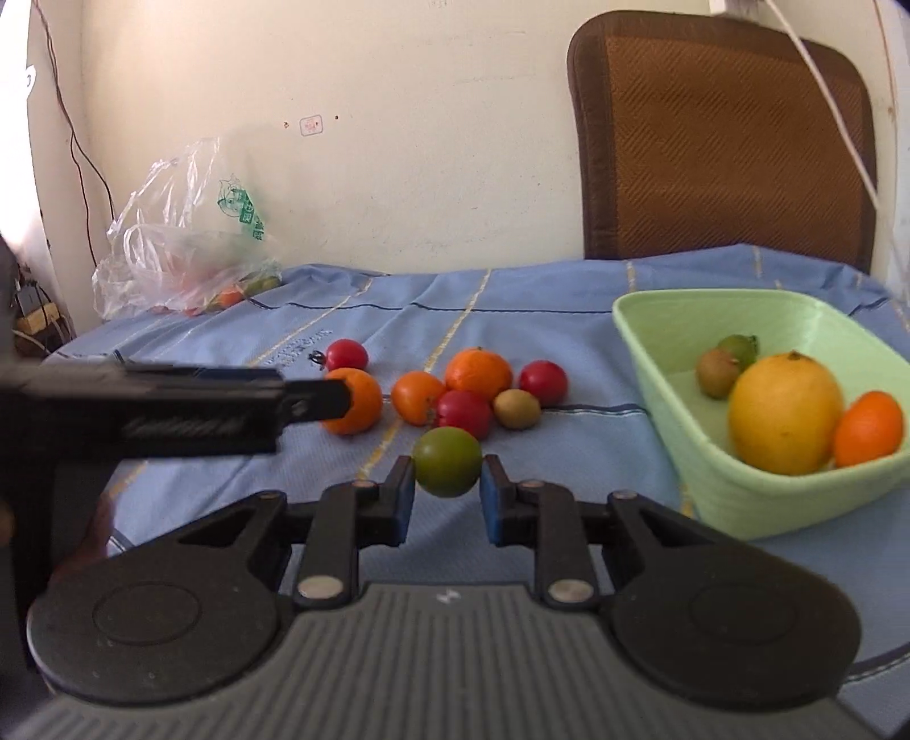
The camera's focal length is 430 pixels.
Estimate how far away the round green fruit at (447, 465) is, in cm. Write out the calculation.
True size ≈ 2.4 cm
Opposite edges: (447, 427), (447, 497)
Size in pixels = 497 − 427 = 70 px
Distance from the camera = focal length × true size / size in pixels = 430 × 2.4 / 70 = 14.7 cm
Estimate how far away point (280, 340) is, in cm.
38.0
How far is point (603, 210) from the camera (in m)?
0.400
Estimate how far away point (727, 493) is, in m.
0.120
